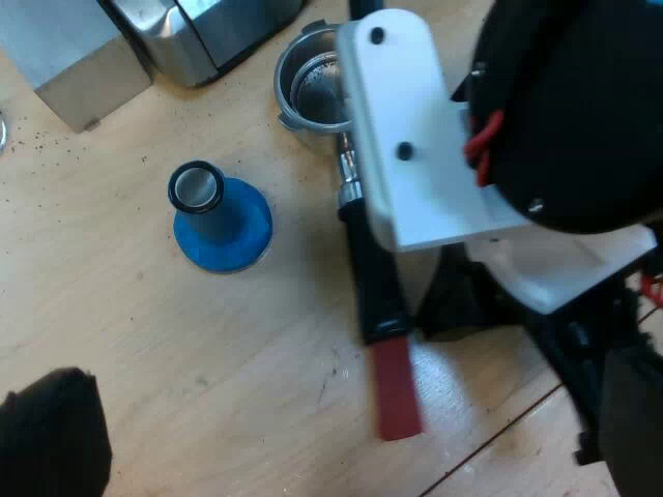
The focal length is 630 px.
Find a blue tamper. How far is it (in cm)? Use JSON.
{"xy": [222, 227], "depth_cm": 29.4}
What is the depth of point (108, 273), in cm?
33.3
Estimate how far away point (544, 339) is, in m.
0.225
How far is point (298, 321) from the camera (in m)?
0.328
